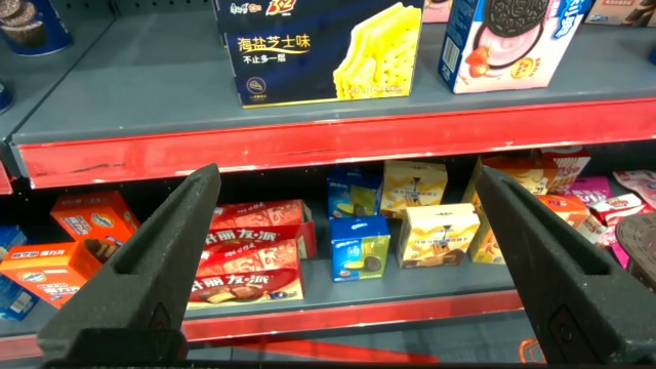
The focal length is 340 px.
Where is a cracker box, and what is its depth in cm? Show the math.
Pixel: (318, 46)
Edges: (229, 53), (416, 53)
Span in pixels = 416 − 229 = 187 px
True span ≈ 14.5 cm
Depth = focal length × true span / span in pixels = 340 × 14.5 / 187 = 26.4 cm
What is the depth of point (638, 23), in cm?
39.4
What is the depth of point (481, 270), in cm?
60.6
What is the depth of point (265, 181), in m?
0.72
